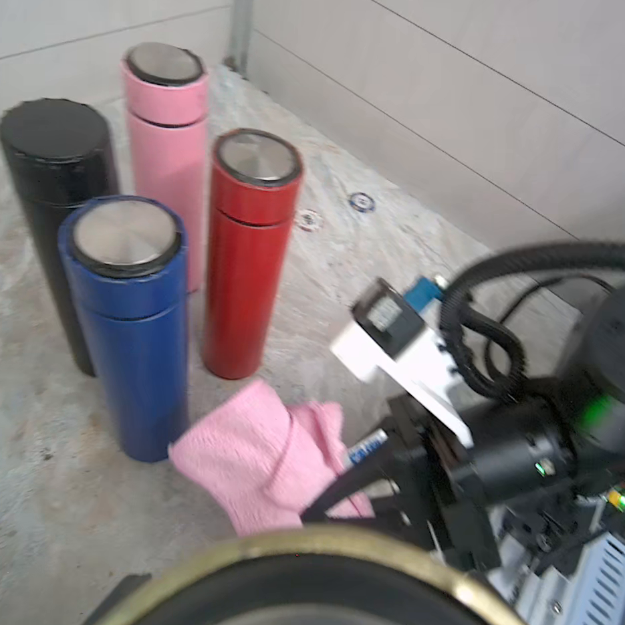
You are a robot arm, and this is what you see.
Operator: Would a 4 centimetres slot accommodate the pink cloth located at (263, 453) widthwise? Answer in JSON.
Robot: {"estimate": false}
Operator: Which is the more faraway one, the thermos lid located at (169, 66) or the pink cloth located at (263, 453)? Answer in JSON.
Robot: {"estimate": "thermos lid"}
